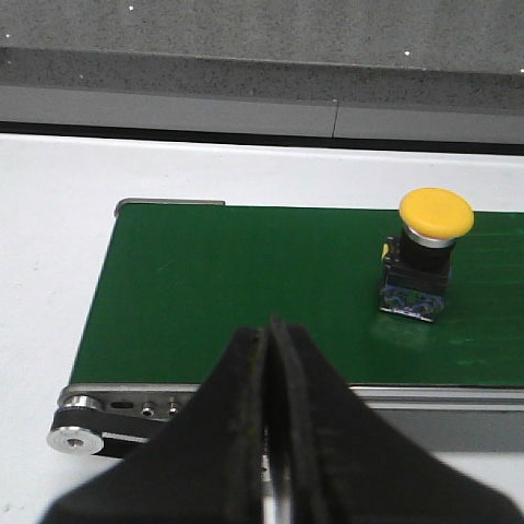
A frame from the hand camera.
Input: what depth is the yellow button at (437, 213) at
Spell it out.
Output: Twenty-eight centimetres.
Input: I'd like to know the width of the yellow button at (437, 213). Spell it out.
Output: Four centimetres.
